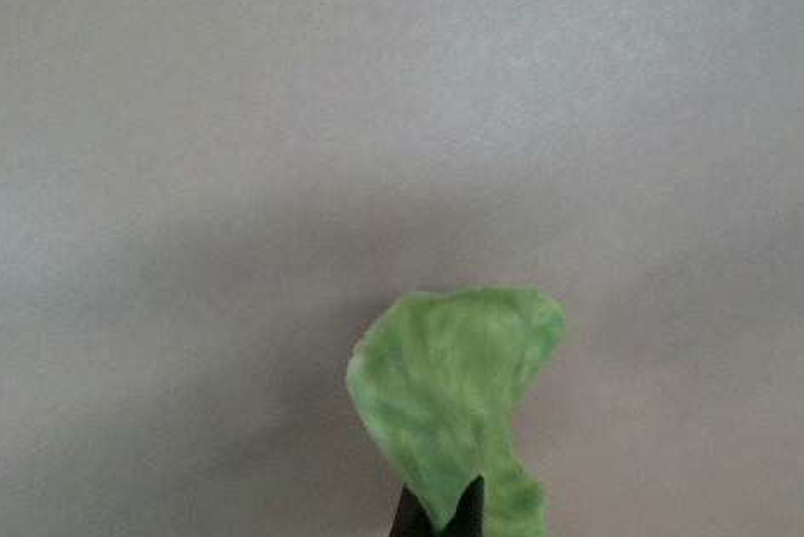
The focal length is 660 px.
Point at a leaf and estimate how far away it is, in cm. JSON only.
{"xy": [457, 398], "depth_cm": 16.2}
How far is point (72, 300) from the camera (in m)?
0.254
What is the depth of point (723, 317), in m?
0.272
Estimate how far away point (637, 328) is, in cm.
27.0
